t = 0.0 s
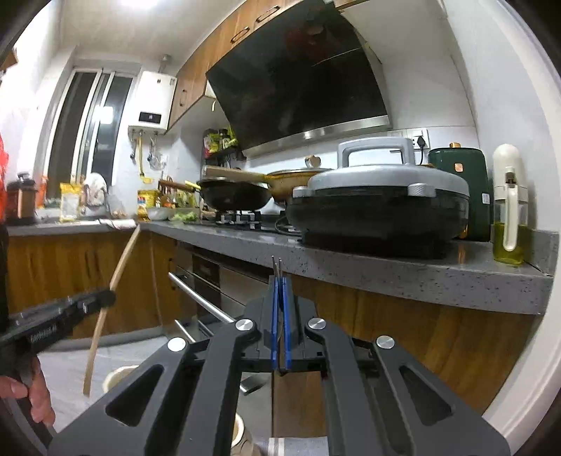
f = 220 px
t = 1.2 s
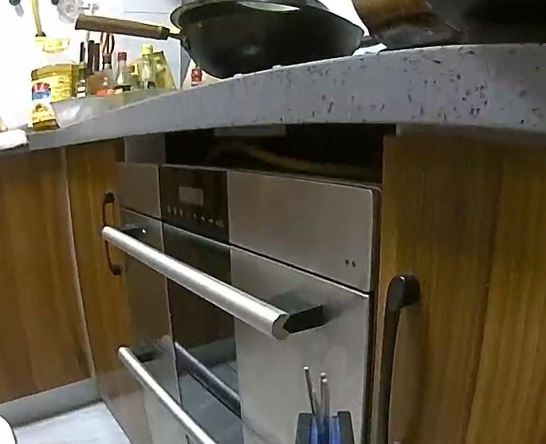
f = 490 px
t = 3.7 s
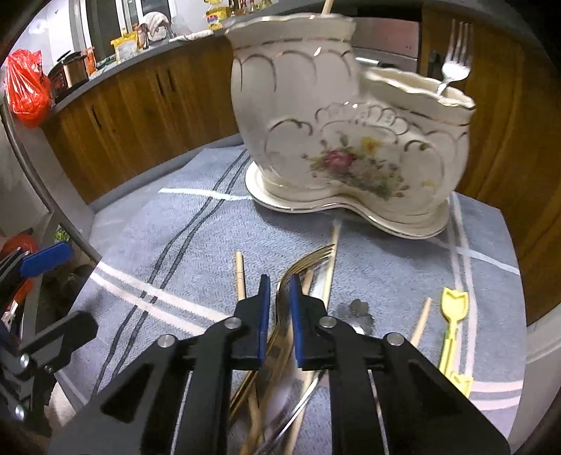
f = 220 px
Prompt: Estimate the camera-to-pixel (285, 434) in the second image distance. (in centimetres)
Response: Around 46.3 cm.

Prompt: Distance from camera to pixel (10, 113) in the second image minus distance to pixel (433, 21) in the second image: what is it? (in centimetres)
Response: By about 98.1 cm.

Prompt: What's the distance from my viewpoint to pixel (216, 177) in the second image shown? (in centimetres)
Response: Roughly 50.9 cm from the viewpoint.

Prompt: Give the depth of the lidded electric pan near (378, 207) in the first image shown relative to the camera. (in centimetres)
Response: 20.3 cm or so.

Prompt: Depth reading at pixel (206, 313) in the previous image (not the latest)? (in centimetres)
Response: 57.3 cm, roughly.

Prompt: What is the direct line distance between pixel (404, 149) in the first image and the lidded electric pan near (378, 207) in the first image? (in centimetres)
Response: The distance is about 14.5 cm.

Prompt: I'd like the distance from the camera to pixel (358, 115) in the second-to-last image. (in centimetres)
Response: I'd say 29.0 cm.

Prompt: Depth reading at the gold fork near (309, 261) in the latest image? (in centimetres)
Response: 14.9 cm or so.

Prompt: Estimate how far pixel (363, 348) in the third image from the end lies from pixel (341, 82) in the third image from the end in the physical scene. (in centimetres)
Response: Somewhere around 88.8 cm.

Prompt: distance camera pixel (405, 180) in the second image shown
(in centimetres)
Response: About 30.2 cm.

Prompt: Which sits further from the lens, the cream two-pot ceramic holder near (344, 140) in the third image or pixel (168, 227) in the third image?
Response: Pixel (168, 227) in the third image is deeper.

